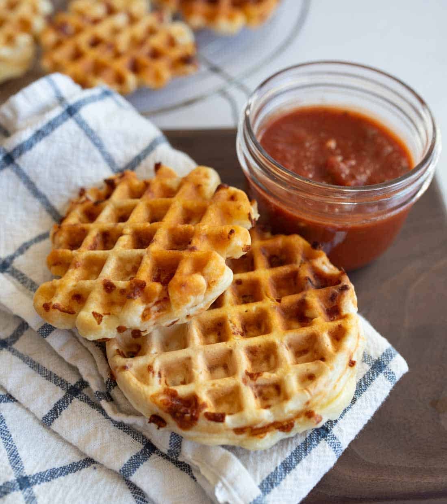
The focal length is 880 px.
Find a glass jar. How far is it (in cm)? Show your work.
Pixel: (326, 203)
Edge pixels: (320, 62), (359, 267)
Span in pixels = sqrt((359 - 320)**2 + (267 - 62)**2) = 209 px
Physical span ~ 8.7 cm
Distance = focal length * physical span / span in pixels = 880 * 8.7 / 209 = 36.6 cm
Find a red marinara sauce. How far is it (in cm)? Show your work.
Pixel: (335, 165)
Edge pixels: (309, 108), (368, 262)
Span in pixels = sqrt((368 - 309)**2 + (262 - 108)**2) = 165 px
Physical span ~ 7.1 cm
Distance = focal length * physical span / span in pixels = 880 * 7.1 / 165 = 37.9 cm
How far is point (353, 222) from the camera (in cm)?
35.5
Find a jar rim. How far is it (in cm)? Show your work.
Pixel: (333, 186)
Edge pixels: (244, 114), (434, 149)
Span in pixels = sqrt((434 - 244)**2 + (149 - 114)**2) = 193 px
Physical span ~ 7.8 cm
Distance = focal length * physical span / span in pixels = 880 * 7.8 / 193 = 35.6 cm
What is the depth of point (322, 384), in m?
0.305
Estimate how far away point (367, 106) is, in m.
0.408
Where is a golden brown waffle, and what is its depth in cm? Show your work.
Pixel: (251, 351)
Edge pixels: (138, 409), (356, 299)
Span in pixels = sqrt((356 - 138)**2 + (409 - 299)**2) = 244 px
Physical span ~ 8.8 cm
Distance = focal length * physical span / span in pixels = 880 * 8.8 / 244 = 31.7 cm
